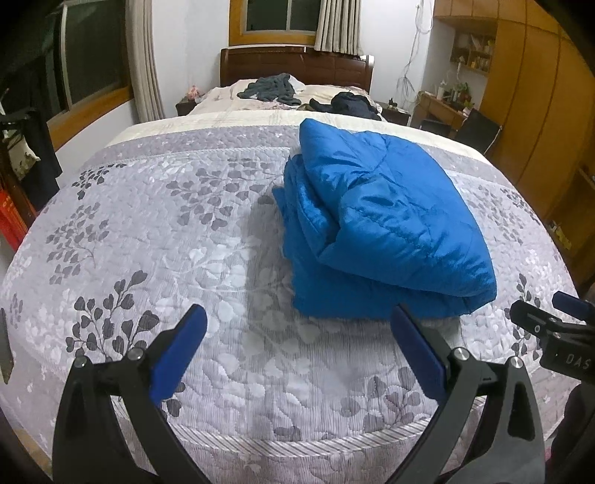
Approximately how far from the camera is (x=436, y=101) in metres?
1.872

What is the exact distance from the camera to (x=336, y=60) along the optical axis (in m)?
1.978

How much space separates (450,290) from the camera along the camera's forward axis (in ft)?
0.546

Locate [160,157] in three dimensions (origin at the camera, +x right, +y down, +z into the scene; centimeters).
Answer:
(-32.0, -20.1, 42.7)

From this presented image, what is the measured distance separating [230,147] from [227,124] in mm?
175

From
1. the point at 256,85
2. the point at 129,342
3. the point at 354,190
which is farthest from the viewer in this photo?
the point at 256,85

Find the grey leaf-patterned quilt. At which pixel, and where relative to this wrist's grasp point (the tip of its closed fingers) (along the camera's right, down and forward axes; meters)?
(167,231), offset (-0.185, -0.054, 0.153)

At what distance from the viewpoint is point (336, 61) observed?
199.3 centimetres

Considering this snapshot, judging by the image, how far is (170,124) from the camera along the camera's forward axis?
589 millimetres

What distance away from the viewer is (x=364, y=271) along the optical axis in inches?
6.09

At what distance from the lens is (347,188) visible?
177mm

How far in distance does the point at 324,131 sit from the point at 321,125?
0.044 feet

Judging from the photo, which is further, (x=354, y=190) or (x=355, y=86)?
(x=355, y=86)

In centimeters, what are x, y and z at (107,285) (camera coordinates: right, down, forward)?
(-25.0, 5.3, 21.6)

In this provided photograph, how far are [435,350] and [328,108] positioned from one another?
1.195m

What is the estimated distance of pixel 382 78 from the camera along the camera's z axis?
2.144 m

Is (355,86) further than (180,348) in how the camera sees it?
Yes

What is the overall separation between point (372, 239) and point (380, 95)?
9.978 ft
